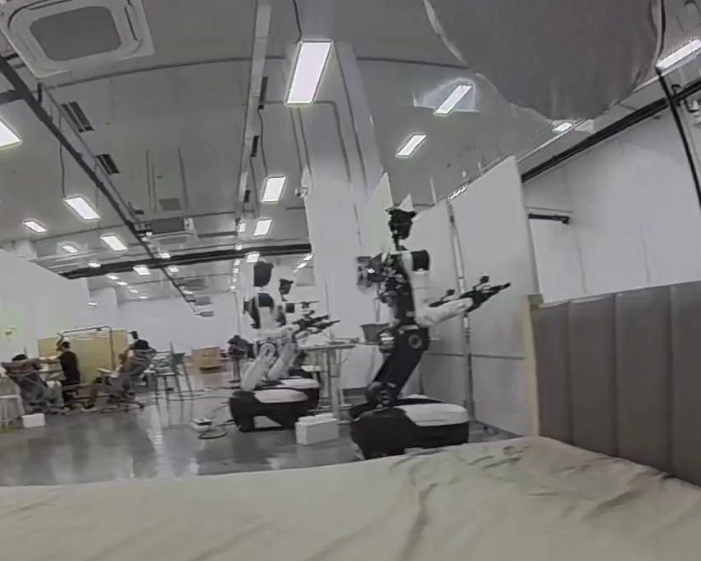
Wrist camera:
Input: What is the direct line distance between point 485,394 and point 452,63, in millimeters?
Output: Around 6597 mm.
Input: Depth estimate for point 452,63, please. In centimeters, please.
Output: Around 803.3 cm.
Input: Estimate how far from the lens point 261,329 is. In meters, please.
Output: Around 4.186 m.
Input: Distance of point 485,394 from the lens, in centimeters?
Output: Around 347.0 cm.
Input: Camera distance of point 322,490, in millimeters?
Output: Around 856 mm.
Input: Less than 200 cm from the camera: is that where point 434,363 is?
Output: No.
